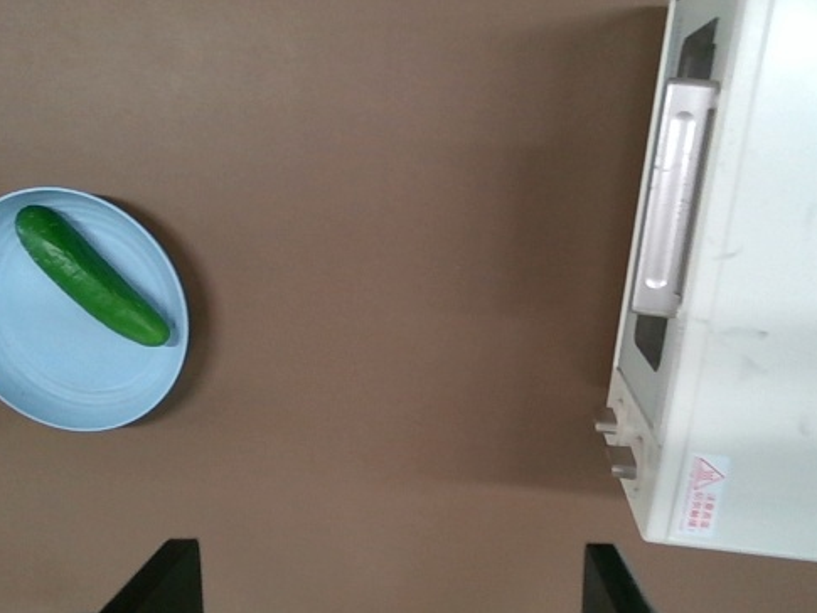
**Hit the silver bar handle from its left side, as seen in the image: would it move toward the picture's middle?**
no

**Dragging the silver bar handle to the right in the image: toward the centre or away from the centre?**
away from the centre

